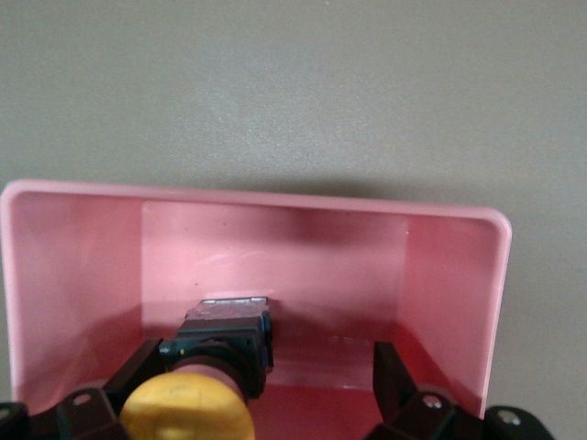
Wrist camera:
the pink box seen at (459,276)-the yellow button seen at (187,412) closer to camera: The yellow button
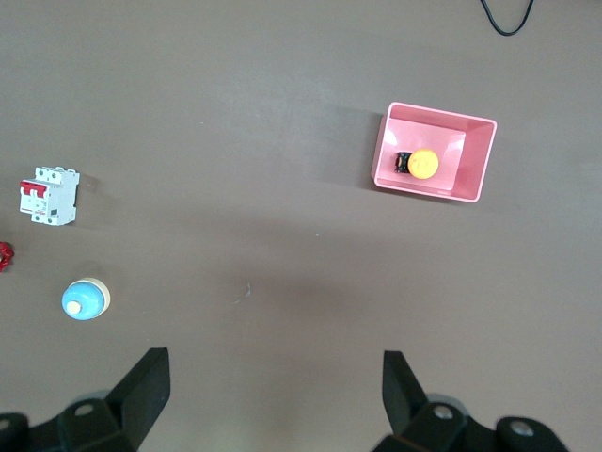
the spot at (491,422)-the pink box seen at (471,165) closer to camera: The pink box seen at (471,165)
